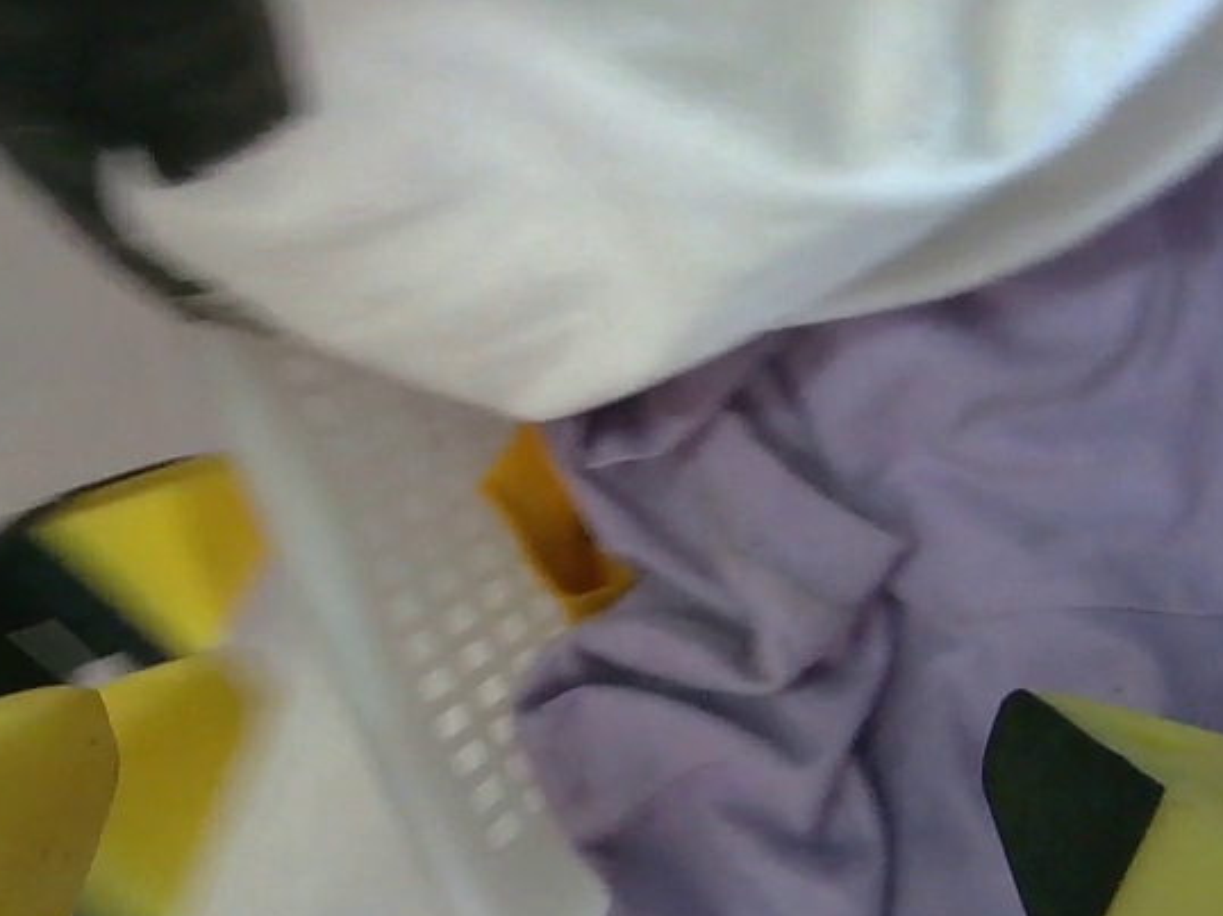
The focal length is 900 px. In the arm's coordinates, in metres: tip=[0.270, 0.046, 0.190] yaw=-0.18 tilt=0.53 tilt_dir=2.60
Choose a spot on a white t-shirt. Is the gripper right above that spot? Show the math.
White t-shirt: at (728, 144)
Spot straight below the gripper: (797, 460)
Error right in the image ≈ -0.003 m
Error up in the image ≈ 0.060 m
Image right, in the arm's axes = (cos(yaw), sin(yaw)) = (cos(-0.18), sin(-0.18)) = (0.984, -0.179)
Image up, in the arm's axes = (-sin(yaw), cos(yaw)) = (0.179, 0.984)
Move = error right · image right + error up · image up = -0.003 · (0.984, -0.179) + 0.060 · (0.179, 0.984) = (0.008, 0.060) m
Target = tip + move = (0.270, 0.046) + (0.008, 0.060) = (0.278, 0.106) m
Distance to move = √(0.008² + 0.060²) = 0.061 m
Lined up (within 0.02 m)? 0.061 ≥ 0.02, so no
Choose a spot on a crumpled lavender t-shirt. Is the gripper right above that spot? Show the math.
Crumpled lavender t-shirt: at (910, 555)
Spot straight below the gripper: (797, 460)
Error right in the image ≈ 0.023 m
Error up in the image ≈ -0.016 m
Image right, in the arm's axes = (cos(yaw), sin(yaw)) = (cos(-0.18), sin(-0.18)) = (0.984, -0.179)
Image up, in the arm's axes = (-sin(yaw), cos(yaw)) = (0.179, 0.984)
Move = error right · image right + error up · image up = 0.023 · (0.984, -0.179) + (-0.016) · (0.179, 0.984) = (0.020, -0.020) m
Target = tip + move = (0.270, 0.046) + (0.020, -0.020) = (0.290, 0.026) m
Distance to move = √(0.020² + (-0.020)²) = 0.028 m
Lined up (within 0.02 m)? 0.028 ≥ 0.02, so no
